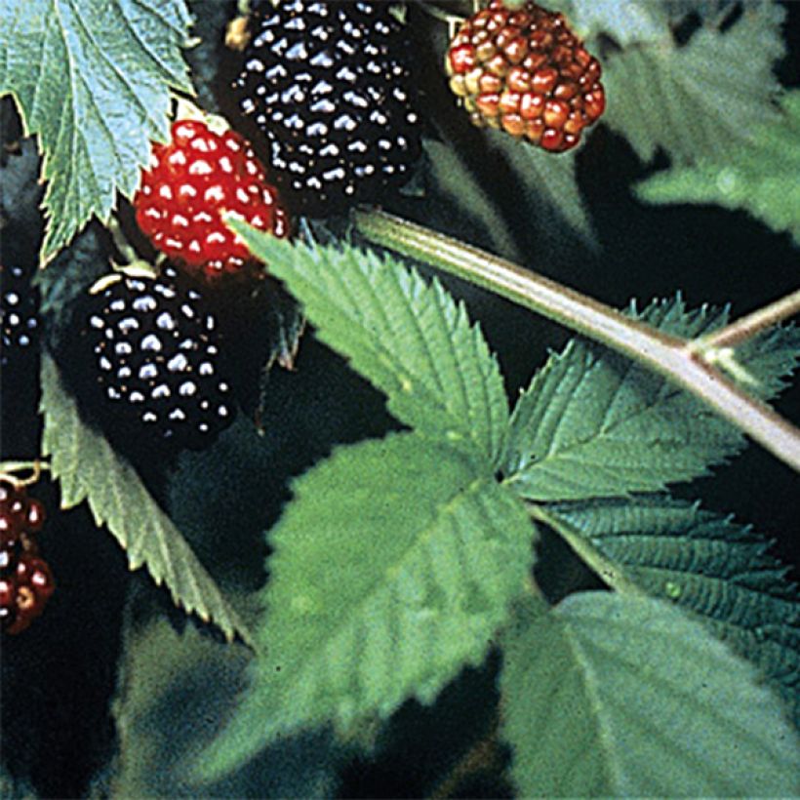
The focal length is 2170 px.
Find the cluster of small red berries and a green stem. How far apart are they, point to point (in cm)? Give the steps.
Cluster of small red berries: pixel (206, 197), depth: about 28.6 cm
Green stem: pixel (585, 550), depth: about 26.4 cm
Difference in the image plane: about 6.6 cm
Depth difference = 28.6 - 26.4 = 2.2 cm
Distance = sqrt(difference in the image plane^2 + depth difference^2) = sqrt(6.6^2 + 2.2^2) = 7.0 cm
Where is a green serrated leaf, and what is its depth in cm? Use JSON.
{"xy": [377, 588], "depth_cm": 23.8}
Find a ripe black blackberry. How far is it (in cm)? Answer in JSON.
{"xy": [156, 361], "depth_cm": 28.8}
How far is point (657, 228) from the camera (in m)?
0.292
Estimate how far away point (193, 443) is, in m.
0.294
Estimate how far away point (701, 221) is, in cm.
29.0
